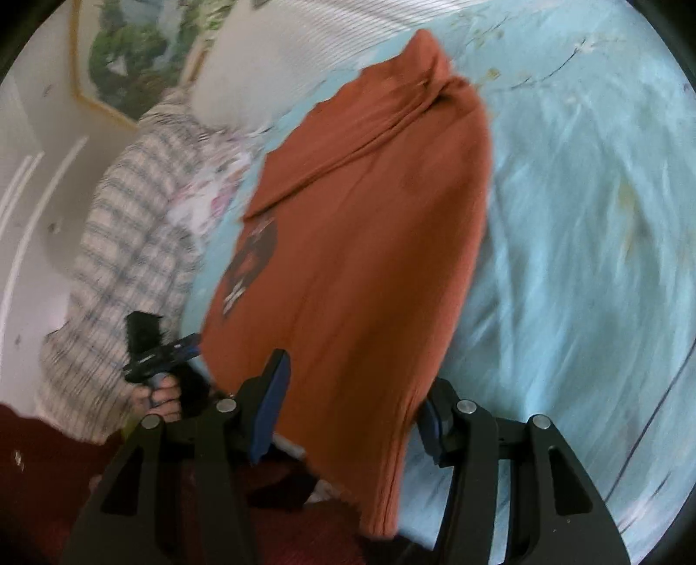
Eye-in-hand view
depth from camera for the plaid cloth at (126,226) Answer: 593 mm
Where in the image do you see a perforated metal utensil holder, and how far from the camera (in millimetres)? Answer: No perforated metal utensil holder in view, so I can't say.
